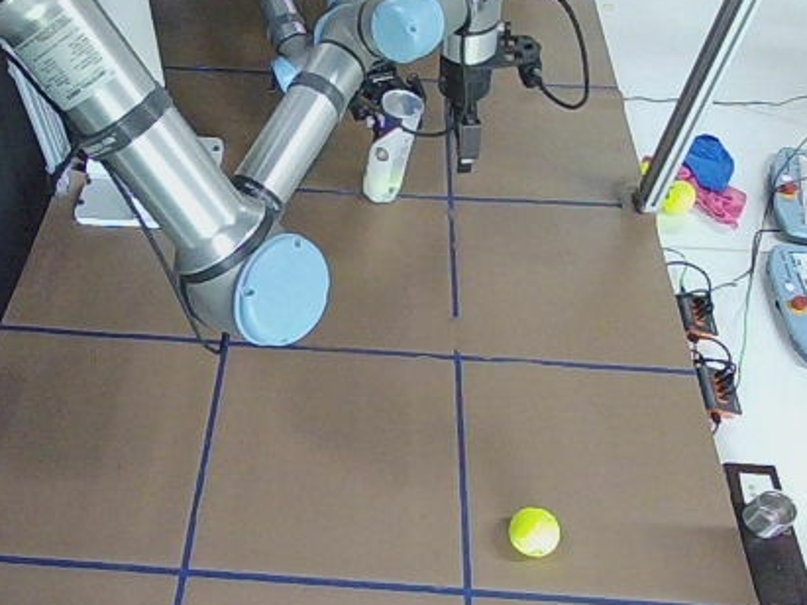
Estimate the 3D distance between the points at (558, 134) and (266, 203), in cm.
96.7
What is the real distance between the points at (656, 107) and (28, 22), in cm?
165.8
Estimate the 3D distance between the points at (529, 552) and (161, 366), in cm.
65.4
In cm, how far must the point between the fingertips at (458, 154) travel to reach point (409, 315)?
29.9
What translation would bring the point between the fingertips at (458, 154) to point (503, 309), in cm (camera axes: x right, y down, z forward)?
11.7, 22.3, 18.8
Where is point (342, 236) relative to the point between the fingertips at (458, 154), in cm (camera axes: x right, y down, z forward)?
-16.9, 7.3, 29.3
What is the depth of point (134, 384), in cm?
120.6
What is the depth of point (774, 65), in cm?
192.8
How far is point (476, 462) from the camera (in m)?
1.12
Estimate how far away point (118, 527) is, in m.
1.06
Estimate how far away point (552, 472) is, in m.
1.12
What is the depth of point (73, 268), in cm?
135.2
